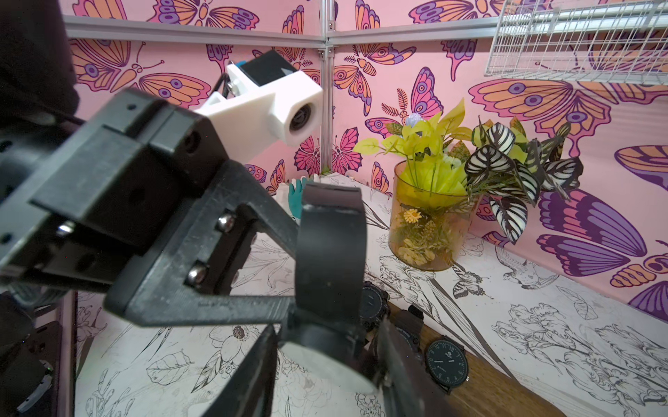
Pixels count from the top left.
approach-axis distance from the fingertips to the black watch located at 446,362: 3.4 inches
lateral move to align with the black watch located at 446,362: right: 4.7 inches
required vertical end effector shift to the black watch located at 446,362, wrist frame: down: 6.1 inches
